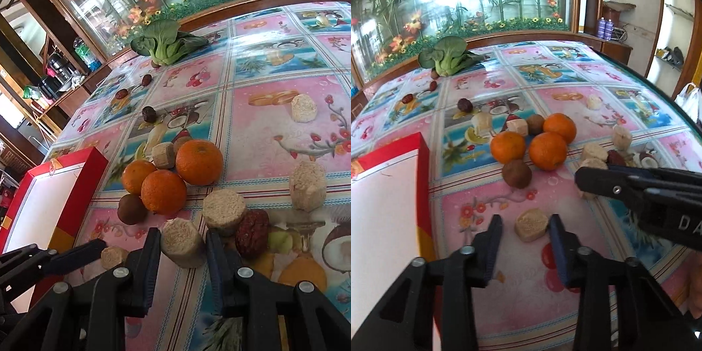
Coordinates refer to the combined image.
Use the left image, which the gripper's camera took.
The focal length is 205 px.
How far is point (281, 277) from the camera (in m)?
0.095
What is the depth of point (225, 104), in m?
0.207
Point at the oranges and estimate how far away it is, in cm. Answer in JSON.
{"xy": [163, 192], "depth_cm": 13.9}
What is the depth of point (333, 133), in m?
0.126
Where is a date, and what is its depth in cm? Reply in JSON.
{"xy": [253, 233], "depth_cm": 10.7}
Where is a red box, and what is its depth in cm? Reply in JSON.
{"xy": [79, 188], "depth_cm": 21.1}
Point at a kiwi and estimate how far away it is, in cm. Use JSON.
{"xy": [132, 209], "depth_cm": 15.7}
